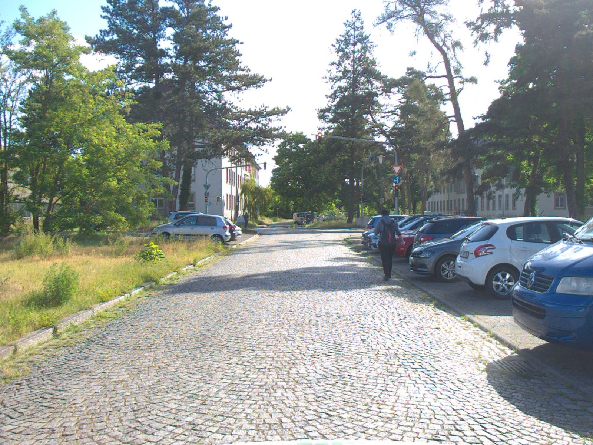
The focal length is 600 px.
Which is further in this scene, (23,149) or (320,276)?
(23,149)

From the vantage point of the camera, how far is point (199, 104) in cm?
4744

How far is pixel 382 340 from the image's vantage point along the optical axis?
730 cm

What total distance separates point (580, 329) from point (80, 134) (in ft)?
82.6

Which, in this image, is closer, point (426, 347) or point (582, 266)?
point (582, 266)

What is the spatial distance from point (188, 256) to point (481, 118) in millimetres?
20222

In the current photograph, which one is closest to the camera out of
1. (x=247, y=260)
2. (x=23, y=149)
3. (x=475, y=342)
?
(x=475, y=342)

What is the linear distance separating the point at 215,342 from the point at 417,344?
245 centimetres

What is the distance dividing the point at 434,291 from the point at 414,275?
3210 millimetres

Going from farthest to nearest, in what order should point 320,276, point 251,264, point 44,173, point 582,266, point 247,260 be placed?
point 44,173, point 247,260, point 251,264, point 320,276, point 582,266

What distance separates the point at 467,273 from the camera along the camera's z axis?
38.2 feet

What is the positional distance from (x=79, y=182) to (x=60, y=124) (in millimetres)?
5803

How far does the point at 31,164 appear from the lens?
94.8ft

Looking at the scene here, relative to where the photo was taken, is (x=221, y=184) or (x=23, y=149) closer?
(x=23, y=149)

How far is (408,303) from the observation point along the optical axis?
10636 mm

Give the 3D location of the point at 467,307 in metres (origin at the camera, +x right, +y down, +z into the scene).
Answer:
(2.94, 1.40, 10.23)

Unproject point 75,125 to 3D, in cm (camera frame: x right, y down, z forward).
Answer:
(-938, -395, 2568)

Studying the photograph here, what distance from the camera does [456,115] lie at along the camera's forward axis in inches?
1869

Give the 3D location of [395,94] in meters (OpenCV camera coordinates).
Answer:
(11.30, -13.90, 68.04)

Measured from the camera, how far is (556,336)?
20.5 feet

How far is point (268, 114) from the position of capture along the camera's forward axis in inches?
1928

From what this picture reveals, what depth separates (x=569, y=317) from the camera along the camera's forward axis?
6.02 meters

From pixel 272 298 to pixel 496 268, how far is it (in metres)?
4.30
